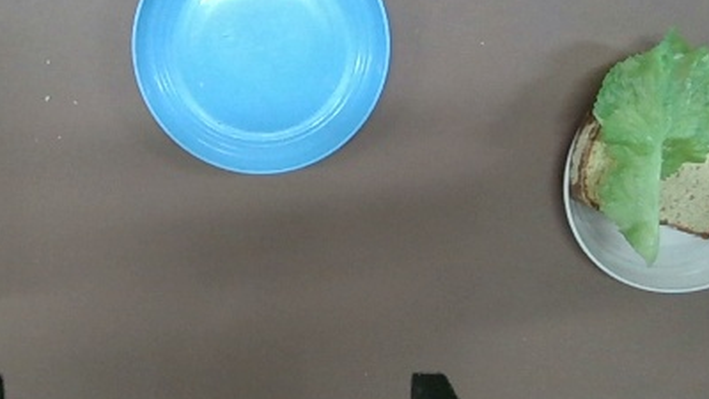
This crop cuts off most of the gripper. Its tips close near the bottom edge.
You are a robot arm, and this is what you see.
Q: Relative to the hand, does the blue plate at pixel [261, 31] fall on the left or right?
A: right
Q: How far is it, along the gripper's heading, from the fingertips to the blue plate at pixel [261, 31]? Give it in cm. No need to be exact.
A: approximately 39 centimetres
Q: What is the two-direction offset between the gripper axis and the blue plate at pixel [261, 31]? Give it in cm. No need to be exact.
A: 2 centimetres right, then 11 centimetres up
